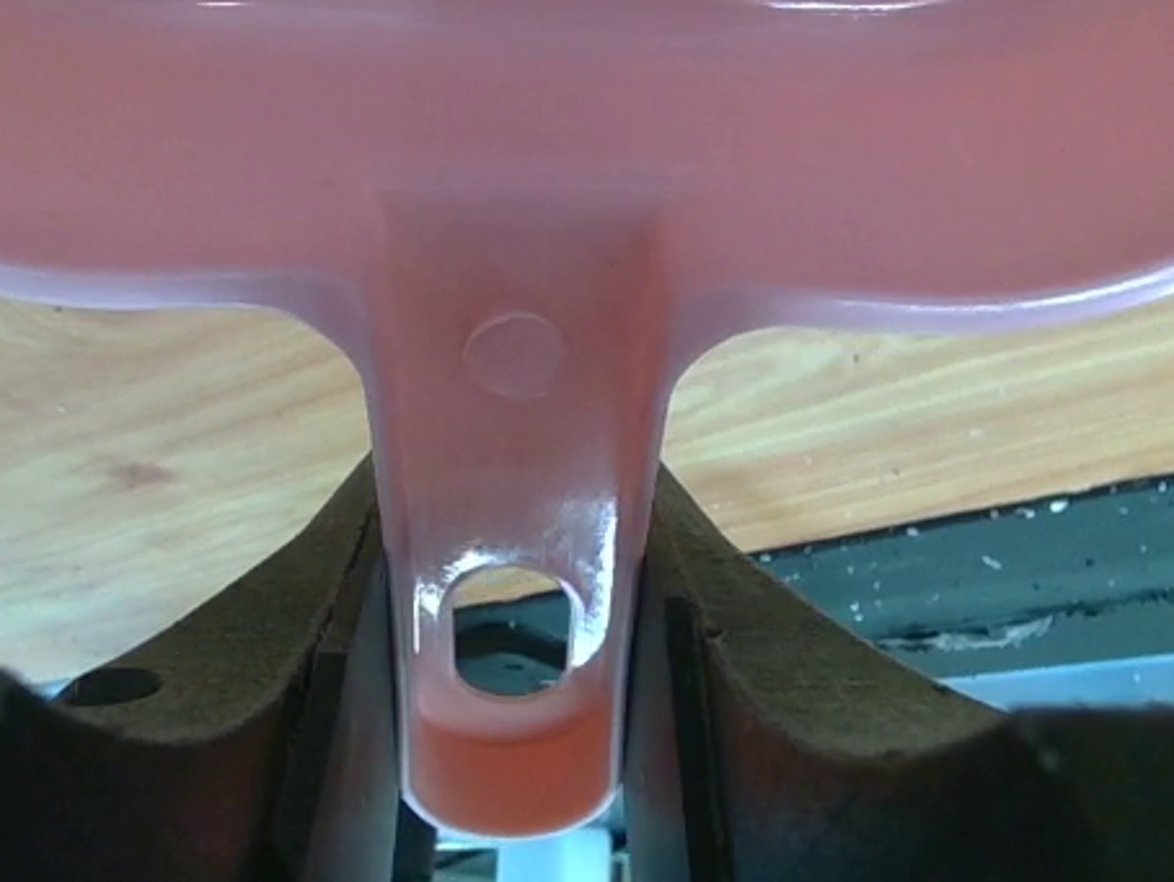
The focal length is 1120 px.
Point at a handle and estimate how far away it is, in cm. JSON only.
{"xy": [518, 301], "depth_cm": 9.3}
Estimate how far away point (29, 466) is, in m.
0.25
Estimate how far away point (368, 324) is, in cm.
9.4
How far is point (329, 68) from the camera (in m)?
0.10
